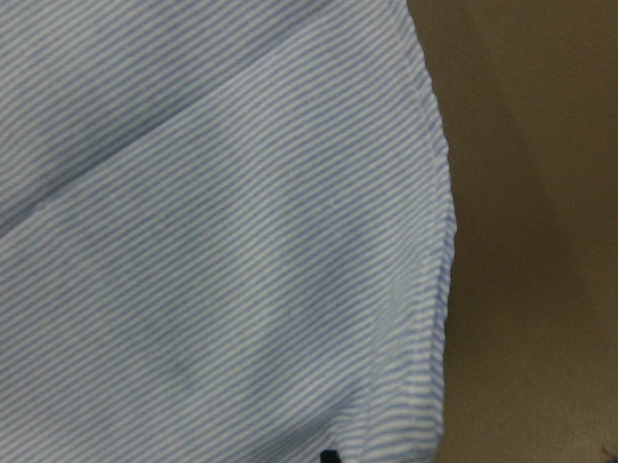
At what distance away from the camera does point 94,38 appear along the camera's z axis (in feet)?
0.457

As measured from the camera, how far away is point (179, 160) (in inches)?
5.79

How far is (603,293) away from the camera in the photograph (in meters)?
0.156

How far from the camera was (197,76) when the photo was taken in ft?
0.477

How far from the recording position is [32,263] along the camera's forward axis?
0.145 metres

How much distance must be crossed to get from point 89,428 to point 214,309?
5.5 cm

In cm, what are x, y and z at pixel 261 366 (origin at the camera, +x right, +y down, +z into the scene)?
(-1.5, 4.3, 14.6)

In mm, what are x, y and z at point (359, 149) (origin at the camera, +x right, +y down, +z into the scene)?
(16, -26, 145)

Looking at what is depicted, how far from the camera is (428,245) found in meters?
0.142

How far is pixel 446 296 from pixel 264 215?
0.200 ft

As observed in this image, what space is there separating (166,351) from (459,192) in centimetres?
10.9

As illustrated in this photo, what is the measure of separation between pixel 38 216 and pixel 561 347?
177 mm

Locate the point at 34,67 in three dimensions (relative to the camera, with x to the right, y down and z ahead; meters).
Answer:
(-0.084, -0.050, 0.140)

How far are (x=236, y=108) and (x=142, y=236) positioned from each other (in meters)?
0.051

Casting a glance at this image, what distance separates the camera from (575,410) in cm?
15.6

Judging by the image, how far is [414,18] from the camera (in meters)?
0.153

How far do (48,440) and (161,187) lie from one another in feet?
0.290

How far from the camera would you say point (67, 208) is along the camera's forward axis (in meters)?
0.145
